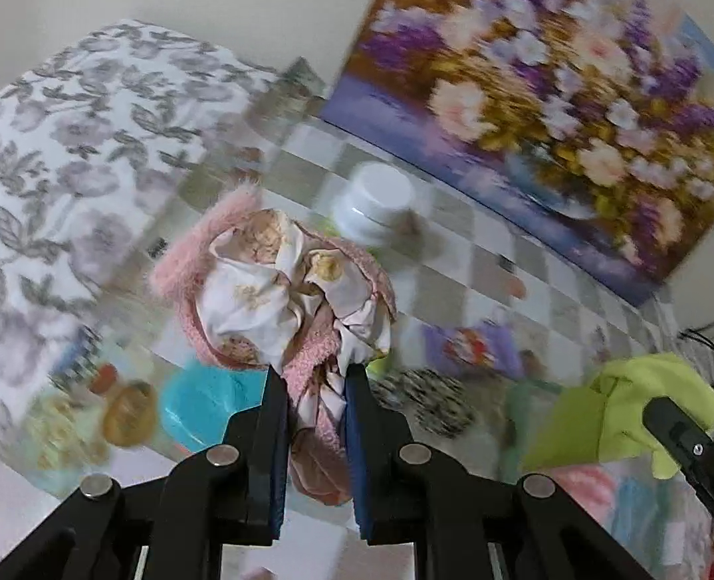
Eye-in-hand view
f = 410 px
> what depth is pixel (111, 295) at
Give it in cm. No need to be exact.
It's 27cm away.
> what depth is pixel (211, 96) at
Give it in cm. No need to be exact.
It's 43cm away.
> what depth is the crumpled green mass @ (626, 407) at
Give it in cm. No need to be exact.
It's 17cm away.
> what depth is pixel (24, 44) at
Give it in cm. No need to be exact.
It's 53cm away.
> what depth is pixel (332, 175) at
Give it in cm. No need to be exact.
It's 44cm away.
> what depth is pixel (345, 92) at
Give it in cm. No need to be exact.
It's 46cm away.
